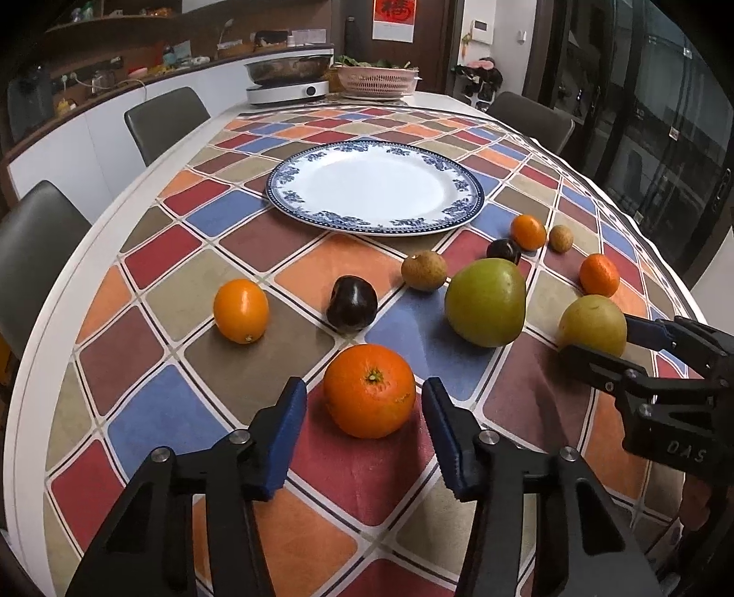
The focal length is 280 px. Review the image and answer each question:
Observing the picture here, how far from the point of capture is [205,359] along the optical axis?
0.459 ft

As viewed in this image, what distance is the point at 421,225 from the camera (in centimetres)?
20.4

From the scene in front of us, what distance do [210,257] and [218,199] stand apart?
10.0 centimetres

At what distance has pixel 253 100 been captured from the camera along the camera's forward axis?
57.5cm

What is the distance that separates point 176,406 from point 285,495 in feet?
0.25

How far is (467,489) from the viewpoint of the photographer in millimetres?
61

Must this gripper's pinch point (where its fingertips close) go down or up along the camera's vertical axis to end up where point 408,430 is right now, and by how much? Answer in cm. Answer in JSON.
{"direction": "down", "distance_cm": 2.0}

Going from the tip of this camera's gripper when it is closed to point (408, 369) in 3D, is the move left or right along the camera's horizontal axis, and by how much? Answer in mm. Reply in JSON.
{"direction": "right", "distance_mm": 19}

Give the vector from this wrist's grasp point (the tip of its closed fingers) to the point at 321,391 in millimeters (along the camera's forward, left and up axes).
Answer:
(3, 20, -4)

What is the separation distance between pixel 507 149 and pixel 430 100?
52.8cm

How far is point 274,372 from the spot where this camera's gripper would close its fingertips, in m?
0.05

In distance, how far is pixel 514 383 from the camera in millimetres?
138

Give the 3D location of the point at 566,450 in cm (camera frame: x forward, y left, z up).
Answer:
(6.2, -6.2, -4.2)

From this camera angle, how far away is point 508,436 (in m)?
0.12

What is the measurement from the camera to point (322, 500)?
0.10 meters

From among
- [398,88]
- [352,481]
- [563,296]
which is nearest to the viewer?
[352,481]

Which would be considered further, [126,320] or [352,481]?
[126,320]

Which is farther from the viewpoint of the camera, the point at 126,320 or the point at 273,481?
the point at 126,320

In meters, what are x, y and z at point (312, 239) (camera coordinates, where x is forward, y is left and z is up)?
(0.206, 0.039, 0.055)

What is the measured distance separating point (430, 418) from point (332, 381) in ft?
0.14

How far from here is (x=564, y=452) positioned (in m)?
0.06

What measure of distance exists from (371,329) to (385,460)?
0.07 metres

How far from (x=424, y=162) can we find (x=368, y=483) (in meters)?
0.32

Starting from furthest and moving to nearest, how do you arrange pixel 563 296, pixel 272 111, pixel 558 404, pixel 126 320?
pixel 272 111
pixel 563 296
pixel 126 320
pixel 558 404

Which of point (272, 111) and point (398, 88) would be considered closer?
point (272, 111)

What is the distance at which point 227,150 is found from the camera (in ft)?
1.16

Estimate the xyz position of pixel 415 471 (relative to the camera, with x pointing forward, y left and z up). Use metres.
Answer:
(0.111, -0.023, -0.071)
